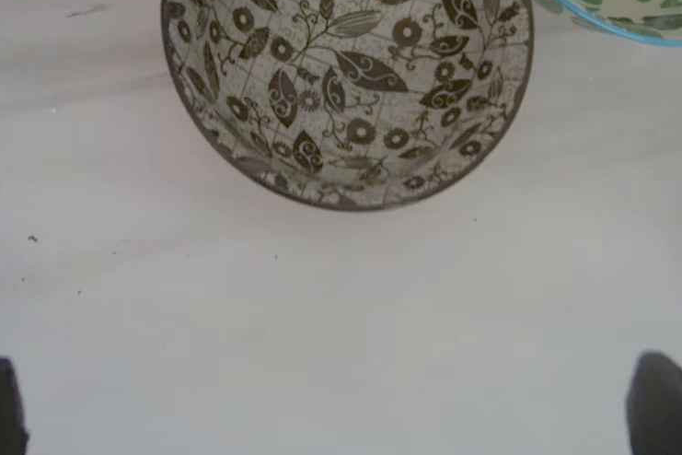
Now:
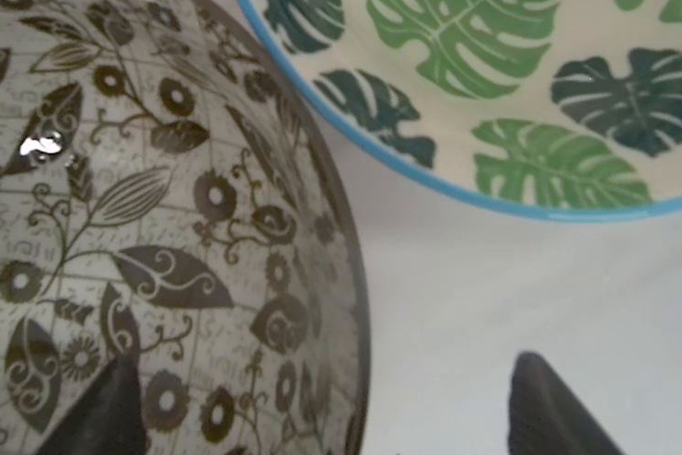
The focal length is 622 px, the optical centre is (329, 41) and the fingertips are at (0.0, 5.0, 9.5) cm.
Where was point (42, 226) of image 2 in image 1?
[299, 24]
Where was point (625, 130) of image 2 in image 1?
[645, 28]
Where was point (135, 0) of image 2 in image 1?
out of view
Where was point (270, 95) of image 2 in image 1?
out of view
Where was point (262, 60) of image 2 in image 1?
out of view
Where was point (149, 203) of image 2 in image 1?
[364, 29]
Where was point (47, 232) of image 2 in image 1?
[300, 29]
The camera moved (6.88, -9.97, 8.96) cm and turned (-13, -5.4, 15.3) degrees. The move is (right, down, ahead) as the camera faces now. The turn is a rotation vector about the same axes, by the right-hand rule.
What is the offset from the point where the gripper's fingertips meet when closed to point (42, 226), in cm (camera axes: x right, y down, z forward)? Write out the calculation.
Match in image 1: (299, 24)
Lens distortion: small
Corrected for the turn = (299, 24) rotated by (13, 5.4, -15.3) degrees = (334, -118)
Shift in y = -118 - 226 = -344 px
Pixels from centre = -118 - 41 = -159 px
Depth = (focal length * move down - pixels from centre * move ahead) / shift = (622 * (-9.97) - (-159) * 8.96) / (-344) = (-6201.34 - (-1424.64)) / (-344) = -4776.7 / (-344) = 13.9 cm
Right of the camera ≈ -6.4 cm
Down from the camera ≈ 3.9 cm
Offset = (right, down, depth) - fingertips = (-6.4, 3.9, 13.9) - (0.0, 5.0, 9.5) = (-6.4, -1.1, 4.4) cm
Would the fingertips close on that exact spot? no
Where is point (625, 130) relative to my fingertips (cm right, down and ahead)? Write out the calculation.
Match in image 1: (645, 28)
Lens distortion: small
Corrected for the turn = (645, 28) rotated by (13, 5.4, -15.3) degrees = (704, -221)
Shift in y = -221 - 130 = -351 px
Pixels from centre = -221 - 41 = -262 px
Depth = (focal length * move down - pixels from centre * move ahead) / shift = (622 * (-9.97) - (-262) * 8.96) / (-351) = (-6201.34 - (-2347.52)) / (-351) = -3853.82 / (-351) = 11.0 cm
Right of the camera = (x - centre x) * depth / focal length = (625 - 329) * 11.0 / 622 = 5.2 cm
Down from the camera = (y - centre y) * depth / focal length = (130 - 41) * 11.0 / 622 = 1.6 cm
Offset = (right, down, depth) - fingertips = (5.2, 1.6, 11.0) - (0.0, 5.0, 9.5) = (5.2, -3.4, 1.5) cm
Would the fingertips close on that exact spot? no
